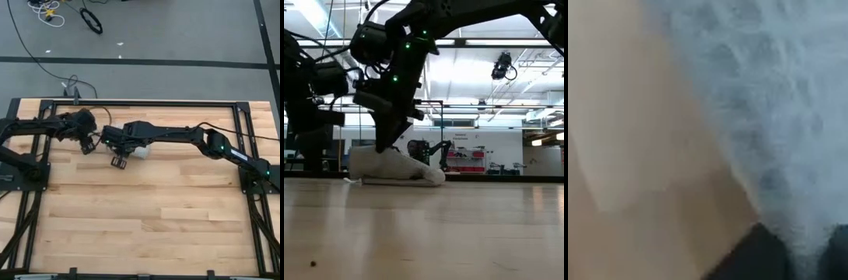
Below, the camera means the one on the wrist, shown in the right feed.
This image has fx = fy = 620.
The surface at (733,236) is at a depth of 17.5 centimetres.
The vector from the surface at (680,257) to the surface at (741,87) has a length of 7.9 centimetres.
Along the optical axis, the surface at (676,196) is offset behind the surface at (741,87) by 6.5 centimetres.
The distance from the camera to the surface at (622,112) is 17.4 centimetres.
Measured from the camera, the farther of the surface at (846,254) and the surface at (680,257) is the surface at (680,257).
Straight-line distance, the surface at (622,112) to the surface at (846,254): 9.6 centimetres.
